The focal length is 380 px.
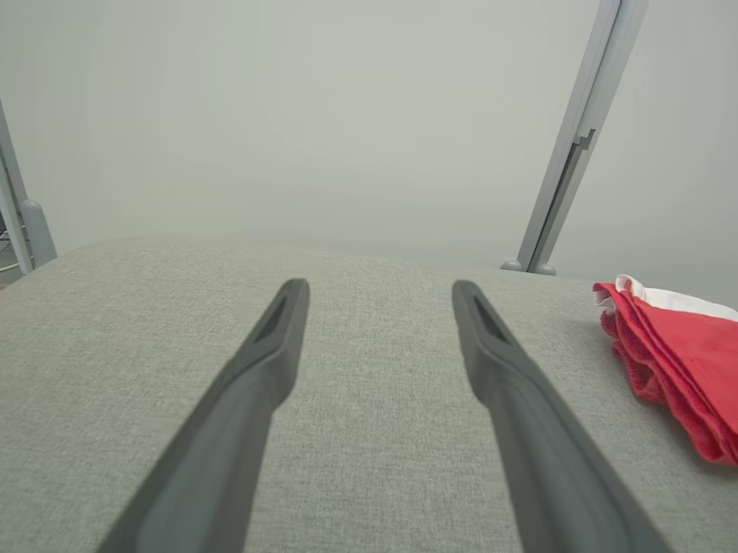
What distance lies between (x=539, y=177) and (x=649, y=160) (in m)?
0.194

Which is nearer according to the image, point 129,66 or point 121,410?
point 121,410

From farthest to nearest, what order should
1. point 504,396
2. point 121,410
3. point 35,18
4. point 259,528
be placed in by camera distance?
point 35,18, point 121,410, point 259,528, point 504,396

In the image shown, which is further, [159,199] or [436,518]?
[159,199]

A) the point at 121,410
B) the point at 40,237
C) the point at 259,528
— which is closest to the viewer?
the point at 259,528

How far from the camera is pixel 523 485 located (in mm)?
63

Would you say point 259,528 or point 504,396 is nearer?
point 504,396

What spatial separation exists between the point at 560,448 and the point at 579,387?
246mm

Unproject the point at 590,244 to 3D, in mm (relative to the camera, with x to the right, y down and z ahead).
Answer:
(441, -64, 721)

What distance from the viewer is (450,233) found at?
28.76 inches

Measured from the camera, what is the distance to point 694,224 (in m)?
0.675

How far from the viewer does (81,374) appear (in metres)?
0.253

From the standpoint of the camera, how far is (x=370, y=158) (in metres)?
0.673

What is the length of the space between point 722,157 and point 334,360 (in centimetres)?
78.0

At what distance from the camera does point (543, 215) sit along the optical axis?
0.701 meters

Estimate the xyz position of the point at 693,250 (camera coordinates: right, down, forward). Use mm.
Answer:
(647, -52, 701)

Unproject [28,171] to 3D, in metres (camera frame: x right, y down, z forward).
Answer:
(-0.676, -0.209, 0.757)

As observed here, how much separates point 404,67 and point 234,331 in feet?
1.656

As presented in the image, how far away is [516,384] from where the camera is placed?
2.80 inches

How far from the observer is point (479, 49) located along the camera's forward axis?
567 mm

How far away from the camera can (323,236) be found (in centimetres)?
76.1

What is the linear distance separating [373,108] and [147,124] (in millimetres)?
406

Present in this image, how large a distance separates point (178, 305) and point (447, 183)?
0.507m
